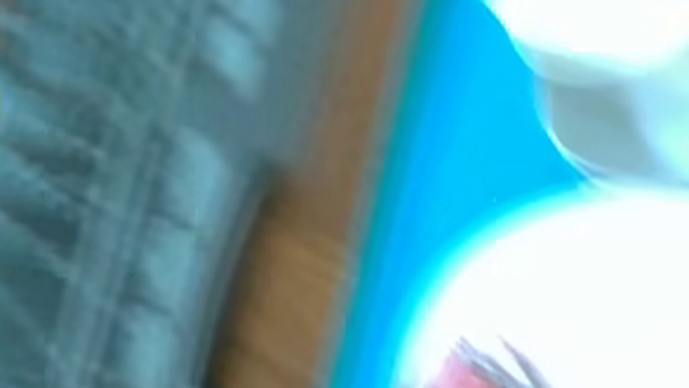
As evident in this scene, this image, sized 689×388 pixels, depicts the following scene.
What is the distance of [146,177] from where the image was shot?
1.357ft

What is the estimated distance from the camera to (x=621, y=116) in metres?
0.294

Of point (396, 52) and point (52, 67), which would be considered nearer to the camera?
point (396, 52)

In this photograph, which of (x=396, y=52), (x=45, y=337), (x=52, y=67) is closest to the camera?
(x=396, y=52)

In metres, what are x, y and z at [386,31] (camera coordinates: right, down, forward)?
(0.021, -0.089, 0.439)

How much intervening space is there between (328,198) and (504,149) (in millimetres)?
116

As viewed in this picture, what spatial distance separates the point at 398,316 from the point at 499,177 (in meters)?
0.080

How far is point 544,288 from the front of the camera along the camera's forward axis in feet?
1.051

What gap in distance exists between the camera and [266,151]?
0.455m

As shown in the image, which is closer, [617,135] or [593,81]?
[593,81]

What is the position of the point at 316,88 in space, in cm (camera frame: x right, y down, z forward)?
(-1.9, -6.3, 47.0)

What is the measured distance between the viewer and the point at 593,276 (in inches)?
12.01

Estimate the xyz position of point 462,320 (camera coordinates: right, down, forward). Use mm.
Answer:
(49, 55, 342)

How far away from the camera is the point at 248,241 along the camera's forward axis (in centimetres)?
47.7

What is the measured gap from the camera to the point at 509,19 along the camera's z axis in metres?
0.256

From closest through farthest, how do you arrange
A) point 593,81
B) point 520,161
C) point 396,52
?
point 593,81 → point 520,161 → point 396,52

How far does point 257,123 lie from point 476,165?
0.138 m

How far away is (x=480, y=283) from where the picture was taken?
33.7 cm

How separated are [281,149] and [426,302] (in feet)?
0.464

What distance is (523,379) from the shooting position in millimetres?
323

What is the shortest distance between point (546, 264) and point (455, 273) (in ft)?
0.154

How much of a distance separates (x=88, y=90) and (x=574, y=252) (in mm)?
415

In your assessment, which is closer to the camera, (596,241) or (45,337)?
(596,241)
